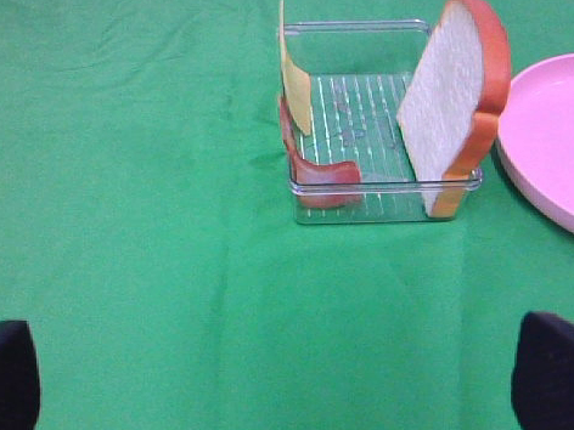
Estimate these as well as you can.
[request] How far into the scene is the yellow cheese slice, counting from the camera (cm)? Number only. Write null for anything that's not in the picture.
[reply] 50.7
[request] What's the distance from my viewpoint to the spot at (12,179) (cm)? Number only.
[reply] 46.8
